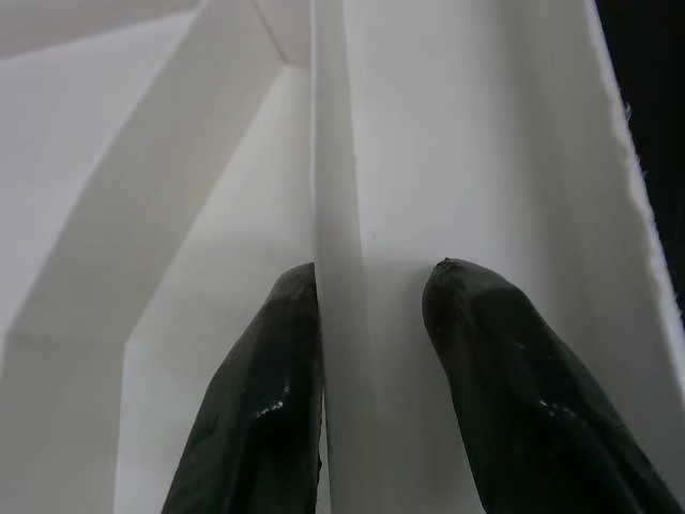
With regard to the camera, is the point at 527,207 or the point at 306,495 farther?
the point at 527,207

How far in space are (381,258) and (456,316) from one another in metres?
0.04

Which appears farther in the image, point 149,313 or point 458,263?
point 149,313

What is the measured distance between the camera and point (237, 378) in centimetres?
6.3

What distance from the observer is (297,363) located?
66 millimetres

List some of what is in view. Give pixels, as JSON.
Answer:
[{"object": "thin upright rib", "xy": [336, 213]}]

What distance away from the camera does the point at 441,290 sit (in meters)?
0.09

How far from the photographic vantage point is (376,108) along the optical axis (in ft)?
0.43

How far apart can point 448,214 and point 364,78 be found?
0.174 ft

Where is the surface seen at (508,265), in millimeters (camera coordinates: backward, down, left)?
(-103, 2, -38)

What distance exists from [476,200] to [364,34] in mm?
70

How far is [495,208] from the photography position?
4.34 inches

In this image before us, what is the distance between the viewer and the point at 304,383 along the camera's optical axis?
64mm

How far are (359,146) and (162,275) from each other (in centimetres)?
7.4

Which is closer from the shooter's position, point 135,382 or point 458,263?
point 458,263

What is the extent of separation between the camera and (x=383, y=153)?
125 millimetres

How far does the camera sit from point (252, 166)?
14.2 cm

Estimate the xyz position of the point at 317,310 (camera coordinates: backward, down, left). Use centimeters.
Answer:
(-8.0, 1.0, 0.5)
